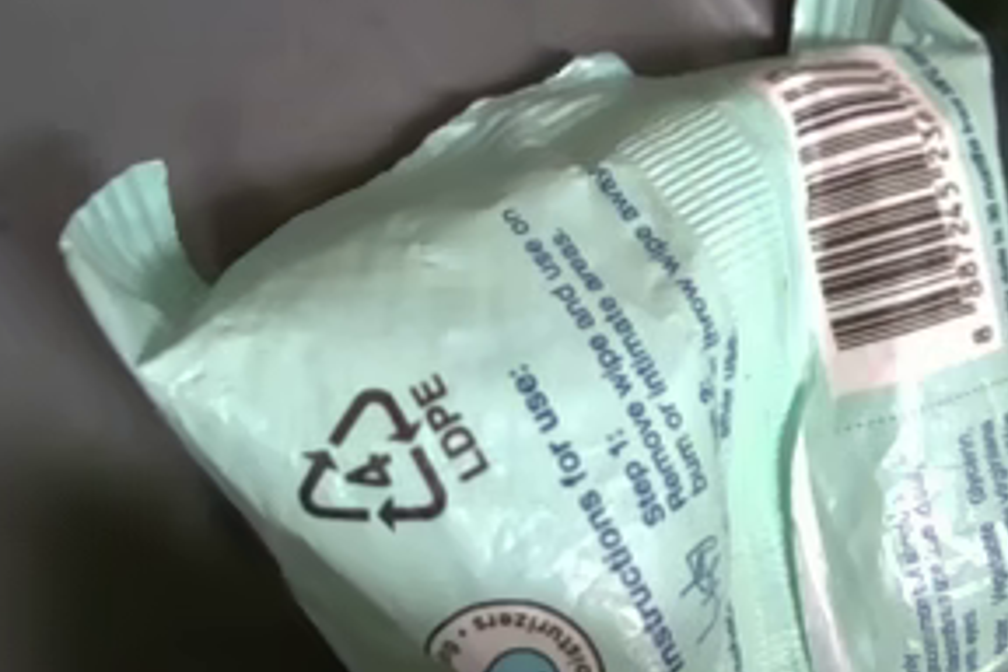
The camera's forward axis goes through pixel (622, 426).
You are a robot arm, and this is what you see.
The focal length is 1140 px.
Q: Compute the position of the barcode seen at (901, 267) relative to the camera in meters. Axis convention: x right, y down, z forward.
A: (0.024, -0.013, 0.096)
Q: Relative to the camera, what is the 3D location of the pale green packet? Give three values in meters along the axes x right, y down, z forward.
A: (-0.001, -0.002, 0.082)
